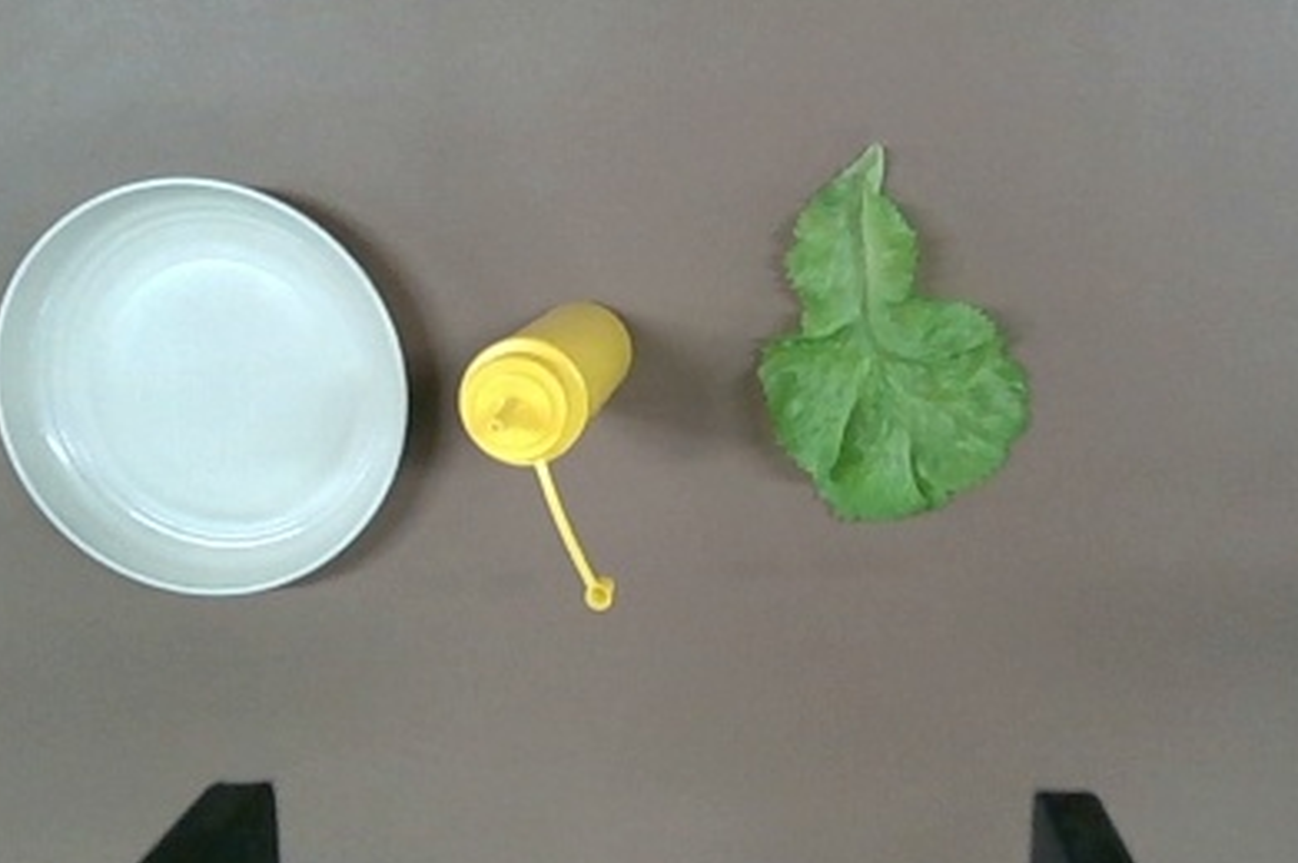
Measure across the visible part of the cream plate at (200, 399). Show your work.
Physical size ≈ 19.6 cm
Edges: (199, 180), (199, 592)
Size in pixels = 592 - 180 = 412 px
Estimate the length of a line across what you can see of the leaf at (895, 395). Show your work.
Physical size ≈ 14.0 cm
Edges: (793, 237), (957, 491)
Size in pixels = √((957 - 793)² + (491 - 237)²) = 302 px
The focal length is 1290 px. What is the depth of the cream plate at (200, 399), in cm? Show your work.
Distance = focal length × physical size / size in pixels = 1290 × 19.6 / 412 = 61.4 cm
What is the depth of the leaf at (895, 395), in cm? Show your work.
Distance = focal length × physical size / size in pixels = 1290 × 14.0 / 302 = 59.8 cm
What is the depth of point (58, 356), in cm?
60.7
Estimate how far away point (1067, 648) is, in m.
0.62
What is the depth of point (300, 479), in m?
0.62
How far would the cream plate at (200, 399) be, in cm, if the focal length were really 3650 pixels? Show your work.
Distance = focal length × physical size / size in pixels = 3650 × 19.6 / 412 = 173.6 cm
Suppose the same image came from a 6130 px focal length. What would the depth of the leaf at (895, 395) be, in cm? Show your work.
Distance = focal length × physical size / size in pixels = 6130 × 14.0 / 302 = 284.2 cm
